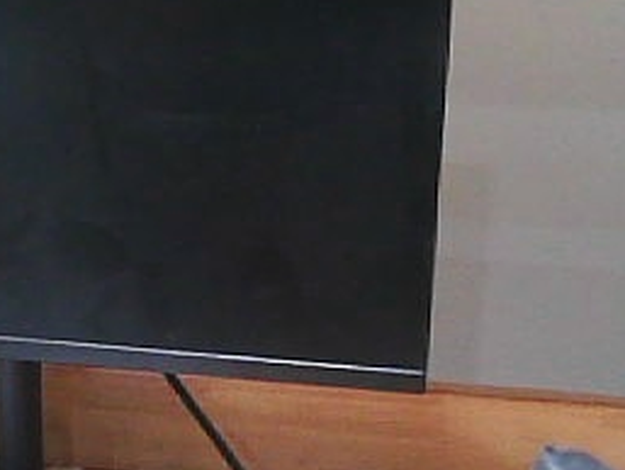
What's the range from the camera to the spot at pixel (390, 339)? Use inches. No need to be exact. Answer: 26 inches.
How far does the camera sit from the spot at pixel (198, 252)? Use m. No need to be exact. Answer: 0.66 meters.
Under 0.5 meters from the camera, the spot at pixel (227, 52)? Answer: Nope.
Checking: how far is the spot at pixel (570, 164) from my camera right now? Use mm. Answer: 1383 millimeters.
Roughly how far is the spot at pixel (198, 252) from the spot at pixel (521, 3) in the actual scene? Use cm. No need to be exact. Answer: 79 centimeters.
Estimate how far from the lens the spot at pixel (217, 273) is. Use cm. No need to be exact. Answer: 66 centimeters.
